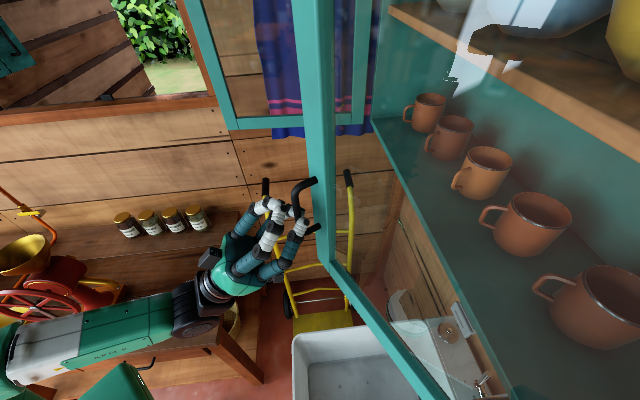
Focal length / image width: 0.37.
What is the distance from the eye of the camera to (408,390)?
1022 millimetres

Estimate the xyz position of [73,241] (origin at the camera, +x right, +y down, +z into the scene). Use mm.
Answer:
(-1228, 207, 1262)

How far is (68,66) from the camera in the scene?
1.990 metres

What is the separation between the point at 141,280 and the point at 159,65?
7.534 meters

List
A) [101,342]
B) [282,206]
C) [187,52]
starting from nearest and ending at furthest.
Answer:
[282,206] < [101,342] < [187,52]

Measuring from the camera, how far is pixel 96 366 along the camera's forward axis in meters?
0.972

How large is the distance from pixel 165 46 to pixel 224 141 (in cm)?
731.1

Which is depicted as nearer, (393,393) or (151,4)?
(393,393)

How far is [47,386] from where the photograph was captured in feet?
4.502

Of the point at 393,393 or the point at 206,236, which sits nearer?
the point at 393,393

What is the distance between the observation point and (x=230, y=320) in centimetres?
156.5

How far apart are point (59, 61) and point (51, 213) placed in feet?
4.728

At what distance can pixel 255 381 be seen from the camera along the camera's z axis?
1433 mm

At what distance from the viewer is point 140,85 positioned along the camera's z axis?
112.96 inches

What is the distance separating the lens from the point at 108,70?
2.404 m

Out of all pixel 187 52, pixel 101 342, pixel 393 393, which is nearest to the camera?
pixel 101 342

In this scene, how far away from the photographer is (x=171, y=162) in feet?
3.701

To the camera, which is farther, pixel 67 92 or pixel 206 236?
pixel 67 92

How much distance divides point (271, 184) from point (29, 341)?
0.995 m

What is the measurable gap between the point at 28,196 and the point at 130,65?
2.221m

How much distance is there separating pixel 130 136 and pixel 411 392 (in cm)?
153.3

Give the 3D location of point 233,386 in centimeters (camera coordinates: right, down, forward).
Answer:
(-51.8, 111.6, 151.6)

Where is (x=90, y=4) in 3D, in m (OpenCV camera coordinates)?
(-2.057, -1.753, 2.272)
